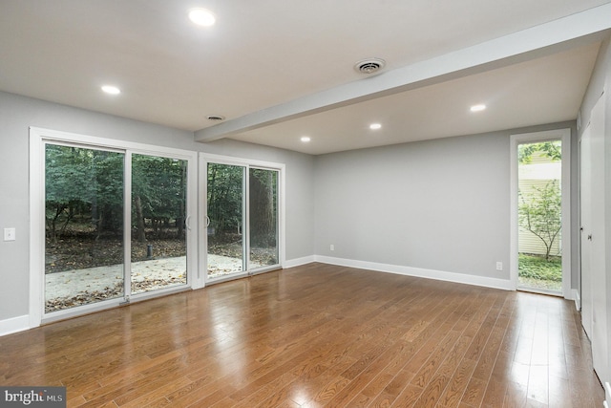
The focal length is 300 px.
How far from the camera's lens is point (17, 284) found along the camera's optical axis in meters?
3.09

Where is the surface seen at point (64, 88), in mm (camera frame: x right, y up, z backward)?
(-2347, 1125, -2910)

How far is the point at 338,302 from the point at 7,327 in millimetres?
3581

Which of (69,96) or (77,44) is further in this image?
(69,96)

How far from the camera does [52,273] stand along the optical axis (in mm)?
3395

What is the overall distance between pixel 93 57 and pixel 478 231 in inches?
209

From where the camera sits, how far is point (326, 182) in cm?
670

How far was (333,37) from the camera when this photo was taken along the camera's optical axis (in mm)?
2037

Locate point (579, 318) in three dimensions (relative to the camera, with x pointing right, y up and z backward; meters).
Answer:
(3.07, -1.29, -3.35)

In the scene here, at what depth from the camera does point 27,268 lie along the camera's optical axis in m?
3.15

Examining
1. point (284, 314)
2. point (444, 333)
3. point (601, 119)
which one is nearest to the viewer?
point (601, 119)

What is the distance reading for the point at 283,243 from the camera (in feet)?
20.1

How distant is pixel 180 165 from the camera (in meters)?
4.55

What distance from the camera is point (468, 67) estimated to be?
2156mm

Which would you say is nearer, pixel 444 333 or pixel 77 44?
pixel 77 44

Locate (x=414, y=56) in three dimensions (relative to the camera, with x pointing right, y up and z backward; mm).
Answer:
(838, 1127, -2291)

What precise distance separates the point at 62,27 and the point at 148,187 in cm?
253

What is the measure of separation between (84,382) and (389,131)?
177 inches

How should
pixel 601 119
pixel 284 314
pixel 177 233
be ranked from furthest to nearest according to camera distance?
pixel 177 233 → pixel 284 314 → pixel 601 119

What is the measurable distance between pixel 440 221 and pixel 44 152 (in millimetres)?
5604

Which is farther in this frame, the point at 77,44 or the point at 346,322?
the point at 346,322

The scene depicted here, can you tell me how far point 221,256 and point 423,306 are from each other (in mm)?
3252

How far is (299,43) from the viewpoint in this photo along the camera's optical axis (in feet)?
6.93
